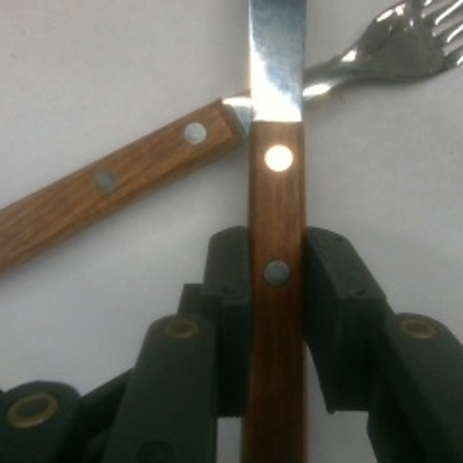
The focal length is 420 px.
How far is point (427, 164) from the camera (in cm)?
12.0
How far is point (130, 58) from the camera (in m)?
0.125
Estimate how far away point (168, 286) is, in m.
0.121
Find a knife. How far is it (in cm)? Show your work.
Position in the image: (274, 415)
Edges: (249, 231), (303, 231)
Size in pixels = 303 - 249 = 54 px
Physical size ~ 1.1 cm
Distance = focal length * physical size / size in pixels = 420 * 1.1 / 54 = 8.6 cm
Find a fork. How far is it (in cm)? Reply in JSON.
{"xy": [425, 33], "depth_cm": 11.9}
